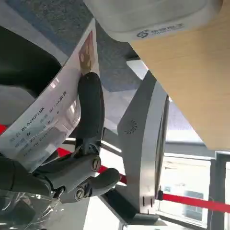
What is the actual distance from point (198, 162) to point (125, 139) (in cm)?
225.1

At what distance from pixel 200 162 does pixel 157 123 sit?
2098 mm

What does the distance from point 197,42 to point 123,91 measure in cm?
174.9

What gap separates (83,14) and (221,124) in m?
1.04

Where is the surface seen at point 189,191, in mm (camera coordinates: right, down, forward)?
(1010, 1072, 3063)

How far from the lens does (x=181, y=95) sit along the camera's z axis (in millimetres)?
325

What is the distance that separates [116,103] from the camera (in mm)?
2238

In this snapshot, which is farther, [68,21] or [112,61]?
[112,61]

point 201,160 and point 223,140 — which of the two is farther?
point 201,160

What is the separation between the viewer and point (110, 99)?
216.9 centimetres

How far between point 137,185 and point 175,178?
2279 millimetres

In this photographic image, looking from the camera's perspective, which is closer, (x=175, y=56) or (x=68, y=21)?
(x=175, y=56)

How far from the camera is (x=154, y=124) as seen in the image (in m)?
1.35

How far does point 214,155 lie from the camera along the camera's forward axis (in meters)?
3.07

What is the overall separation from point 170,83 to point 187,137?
2.85m

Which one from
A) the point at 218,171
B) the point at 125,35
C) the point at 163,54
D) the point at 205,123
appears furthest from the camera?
the point at 218,171

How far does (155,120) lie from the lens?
1.36 m

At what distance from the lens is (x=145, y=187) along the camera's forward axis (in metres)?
1.18

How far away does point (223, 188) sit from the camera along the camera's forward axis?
2.94 m

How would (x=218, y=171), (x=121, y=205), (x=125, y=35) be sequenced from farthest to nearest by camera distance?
1. (x=218, y=171)
2. (x=121, y=205)
3. (x=125, y=35)

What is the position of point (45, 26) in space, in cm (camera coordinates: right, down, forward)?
(-44.9, -57.6, 129.4)

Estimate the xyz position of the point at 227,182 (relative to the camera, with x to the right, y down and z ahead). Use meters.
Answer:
(1.448, 0.891, 2.960)

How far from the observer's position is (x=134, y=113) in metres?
1.31
